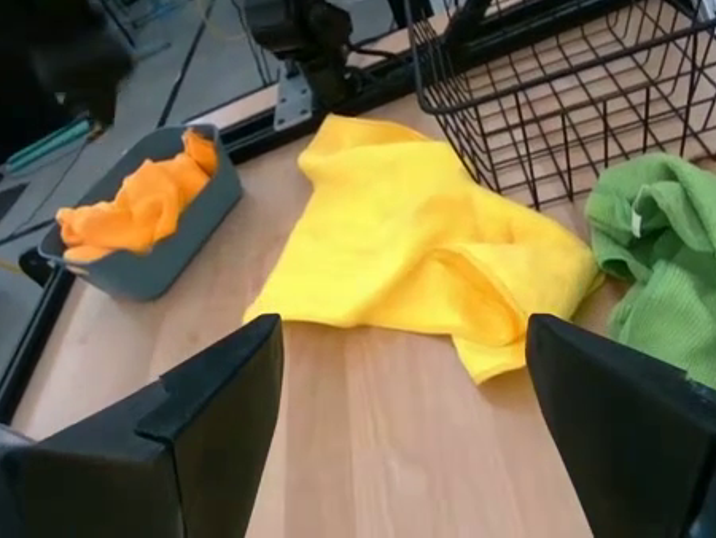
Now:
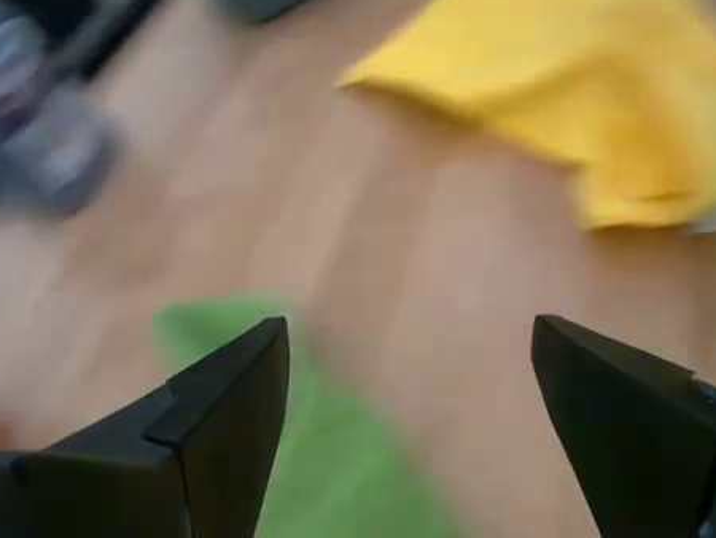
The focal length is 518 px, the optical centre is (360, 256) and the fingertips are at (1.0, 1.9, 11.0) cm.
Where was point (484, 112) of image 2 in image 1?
[362, 316]
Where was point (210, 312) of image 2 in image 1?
out of view
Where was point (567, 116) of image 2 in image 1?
[421, 301]
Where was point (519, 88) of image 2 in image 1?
[380, 289]
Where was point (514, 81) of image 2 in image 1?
[375, 285]
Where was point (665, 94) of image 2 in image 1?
[486, 259]
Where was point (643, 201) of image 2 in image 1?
[507, 345]
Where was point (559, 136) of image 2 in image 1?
[421, 318]
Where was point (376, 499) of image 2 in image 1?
out of view
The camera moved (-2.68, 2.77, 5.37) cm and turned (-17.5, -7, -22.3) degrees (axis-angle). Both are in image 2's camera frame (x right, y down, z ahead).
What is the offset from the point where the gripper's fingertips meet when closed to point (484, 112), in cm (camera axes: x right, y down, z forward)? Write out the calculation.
In image 1: (362, 316)
Lens distortion: small
With the camera's turn undone = (362, 316) rotated by (17.5, 7, 22.3) degrees = (432, 169)
Disparity in y = 169 - 112 = 57 px
Pixels from centre = 169 - 256 = -87 px
Depth = (focal length * move down - pixels from centre * move ahead) / disparity = (518 * 2.77 - (-87) * 5.37) / 57 = (1434.86 - (-467.19)) / 57 = 1902.05 / 57 = 33.4 cm
Right of the camera = (x - centre x) * depth / focal length = (484 - 360) * 33.4 / 518 = 8.0 cm
Down from the camera = (y - centre y) * depth / focal length = (112 - 256) * 33.4 / 518 = -9.3 cm
From the fingertips = (right, down, depth) - fingertips = (8.0, -9.3, 33.4) - (1.0, 1.9, 11.0) = (7.0, -11.2, 22.4) cm
Between the fingers? no
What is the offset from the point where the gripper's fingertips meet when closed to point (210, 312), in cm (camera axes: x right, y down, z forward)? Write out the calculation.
In image 1: out of view, so can't triangulate
Estimated depth ~ 29.4 cm
Right of the camera = (x - centre x) * depth / focal length = (210 - 360) * 29.4 / 518 = -8.5 cm
Down from the camera = (y - centre y) * depth / focal length = (312 - 256) * 29.4 / 518 = 3.2 cm
From the fingertips = (right, down, depth) - fingertips = (-8.5, 3.2, 29.4) - (1.0, 1.9, 11.0) = (-9.5, 1.3, 18.4) cm
Between the fingers? no
